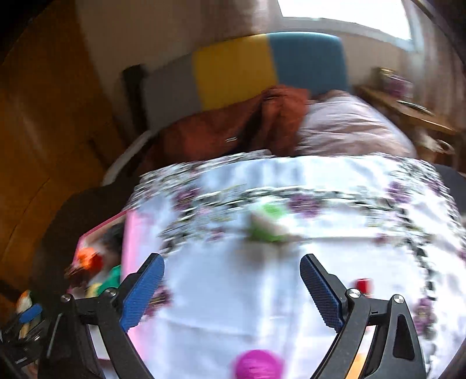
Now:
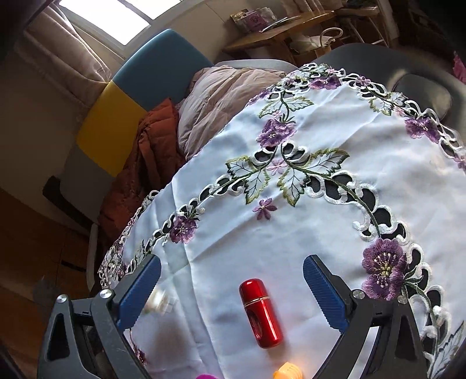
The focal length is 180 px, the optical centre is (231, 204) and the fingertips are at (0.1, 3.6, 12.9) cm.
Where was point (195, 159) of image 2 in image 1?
[330, 160]
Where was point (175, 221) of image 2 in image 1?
[299, 195]
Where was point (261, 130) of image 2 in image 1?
[388, 184]
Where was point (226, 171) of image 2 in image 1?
[356, 191]
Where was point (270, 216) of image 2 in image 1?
[381, 245]
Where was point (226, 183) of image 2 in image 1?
[357, 200]
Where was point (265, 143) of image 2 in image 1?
[389, 195]
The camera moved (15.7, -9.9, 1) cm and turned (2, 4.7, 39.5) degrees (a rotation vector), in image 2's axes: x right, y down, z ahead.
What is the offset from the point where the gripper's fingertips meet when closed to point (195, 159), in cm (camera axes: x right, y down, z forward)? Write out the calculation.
Same point in image 1: (330, 160)
Lens distortion: too large to triangulate
Depth ≈ 35.0 cm
Right of the camera ≈ -7.3 cm
Down from the camera ≈ -9.1 cm
From the fingertips = (right, down, depth) - fingertips = (-7.3, -9.1, 35.0) - (0.1, 3.6, 12.9) = (-7.4, -12.7, 22.1) cm
Between the fingers? no
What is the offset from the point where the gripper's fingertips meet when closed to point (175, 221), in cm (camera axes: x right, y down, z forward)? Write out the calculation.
Same point in image 1: (299, 195)
Lens distortion: small
Corrected for the turn = (299, 195) rotated by (-2, -4.7, -39.5) degrees = (265, 166)
Parallax in x = 265 - 175 = 90 px
Pixels from centre = 265 - 231 = 34 px
Depth = (focal length * move right - pixels from centre * move ahead) / parallax = (180 * 15.7 - 34 * 1) / 90 = (2826 - 34) / 90 = 2792 / 90 = 31.0 cm
Right of the camera ≈ -10.1 cm
Down from the camera ≈ 3.1 cm
From the fingertips = (right, down, depth) - fingertips = (-10.1, 3.1, 31.0) - (0.1, 3.6, 12.9) = (-10.2, -0.5, 18.1) cm
Between the fingers? no
